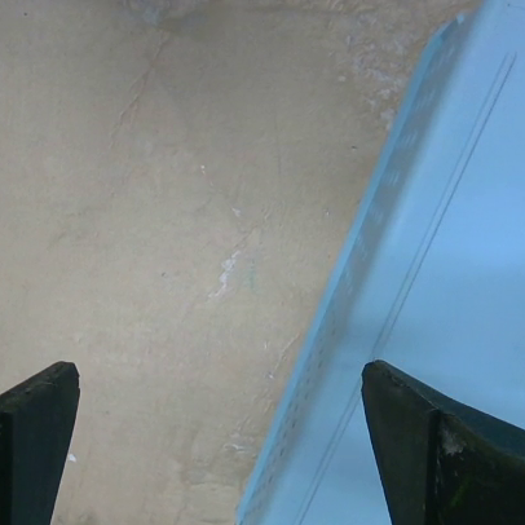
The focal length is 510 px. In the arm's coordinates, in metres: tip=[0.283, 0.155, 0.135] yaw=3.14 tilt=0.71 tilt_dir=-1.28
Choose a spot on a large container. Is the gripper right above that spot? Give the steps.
Large container: pixel (480, 277)
Spot straight below the gripper: (279, 298)
Offset right in the picture ~ 0.076 m
Offset up in the picture ~ 0.024 m
Picture right, in the arm's axes = (cos(yaw), sin(yaw)) = (cos(3.14), sin(3.14)) = (-1.000, 0.002)
Picture up, in the arm's axes = (-sin(yaw), cos(yaw)) = (-0.002, -1.000)
Move = offset right * picture right + offset up * picture up = 0.076 * (-1.000, 0.002) + 0.024 * (-0.002, -1.000) = (-0.076, -0.024) m
Goal = tip + move = (0.283, 0.155) + (-0.076, -0.024) = (0.207, 0.131) m
Length of the move = sqrt((-0.076)**2 + (-0.024)**2) = 0.080 m
Lined up (within 0.02 m)? 0.080 >= 0.02, so no
